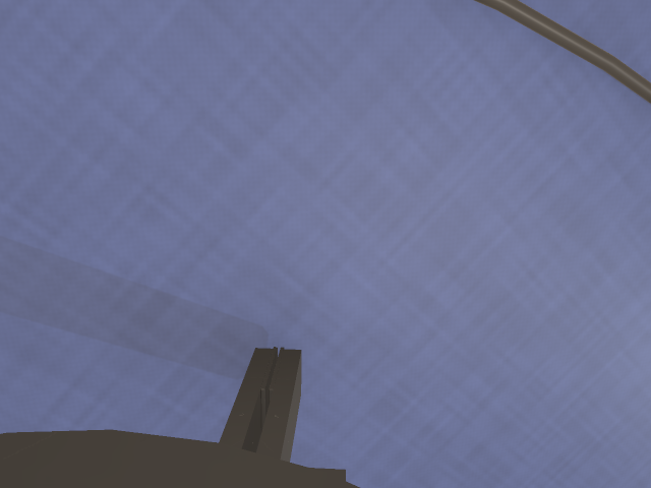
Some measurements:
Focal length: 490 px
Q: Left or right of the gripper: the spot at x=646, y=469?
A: right
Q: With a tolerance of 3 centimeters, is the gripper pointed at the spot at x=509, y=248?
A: no
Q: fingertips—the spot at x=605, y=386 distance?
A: 10.5 centimeters
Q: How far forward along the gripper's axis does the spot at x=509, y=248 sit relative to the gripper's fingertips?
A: 1.7 centimeters
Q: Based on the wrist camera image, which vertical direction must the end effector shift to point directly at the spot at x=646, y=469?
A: down
